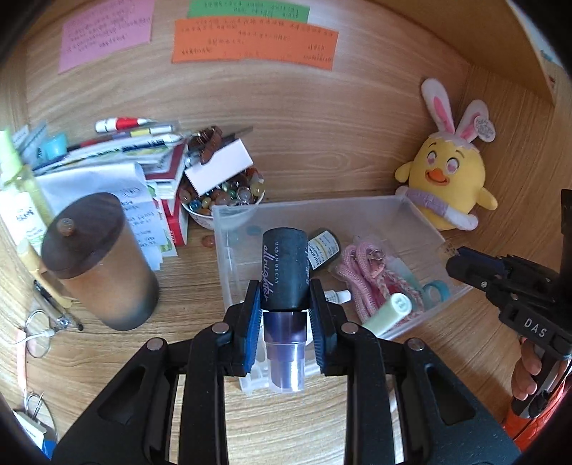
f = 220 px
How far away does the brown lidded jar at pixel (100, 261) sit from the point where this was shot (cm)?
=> ~11.0 centimeters
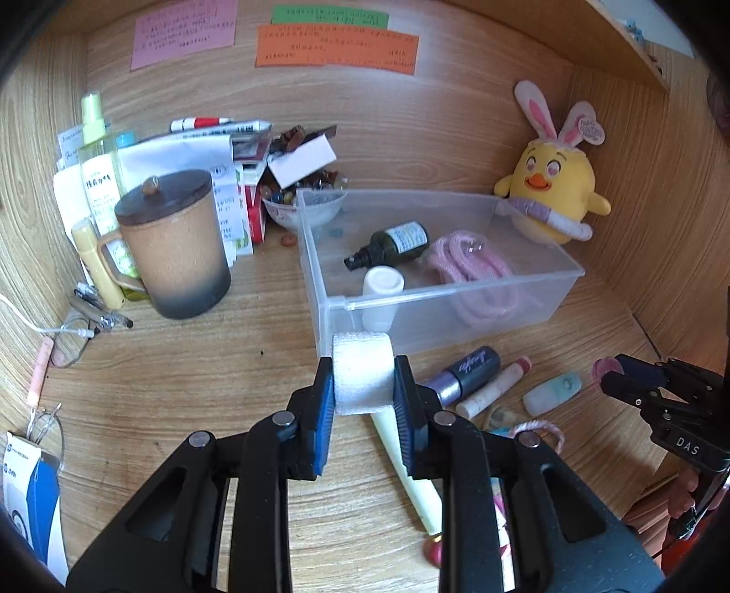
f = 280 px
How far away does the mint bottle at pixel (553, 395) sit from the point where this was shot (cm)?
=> ~18.1 centimeters
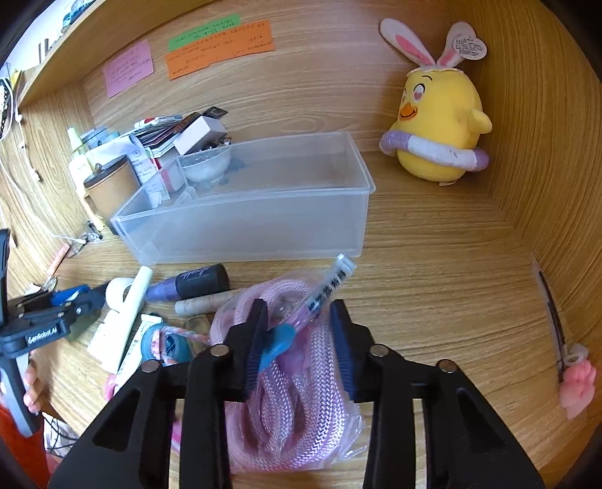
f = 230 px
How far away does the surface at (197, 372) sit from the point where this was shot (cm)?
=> ~6.4 centimeters
